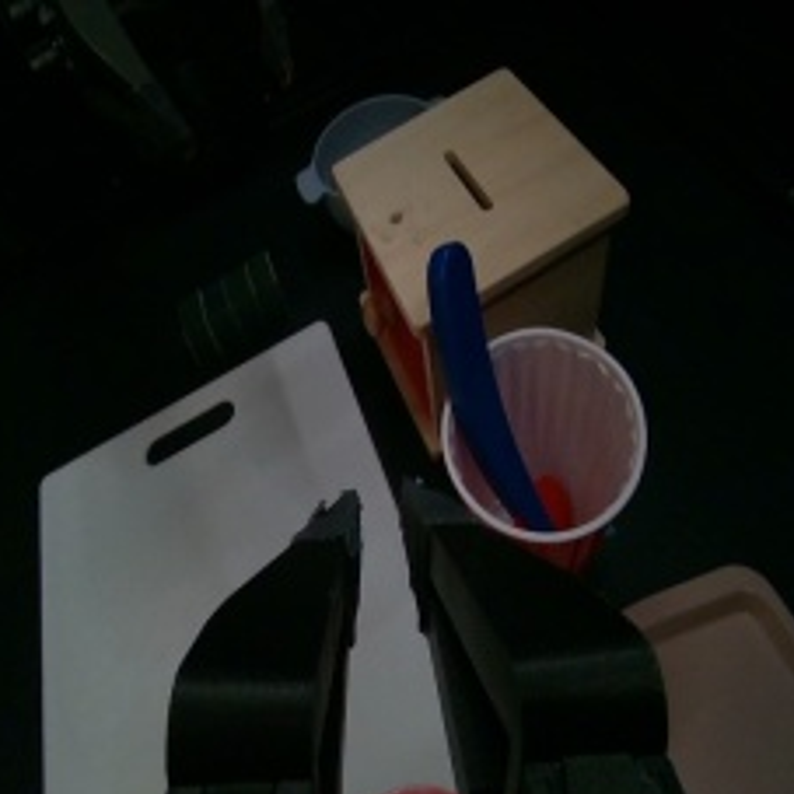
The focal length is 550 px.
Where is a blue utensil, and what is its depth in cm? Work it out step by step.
Location: (466, 334)
Edge pixels: (453, 401), (500, 387)
Size in pixels = sqrt((500 - 453)**2 + (401 - 387)**2) = 49 px
Real size ~ 2.4 cm
Depth = focal length * real size / size in pixels = 550 * 2.4 / 49 = 26.9 cm
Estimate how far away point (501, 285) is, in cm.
32.1
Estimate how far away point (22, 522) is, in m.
0.47
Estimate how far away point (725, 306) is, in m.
0.42
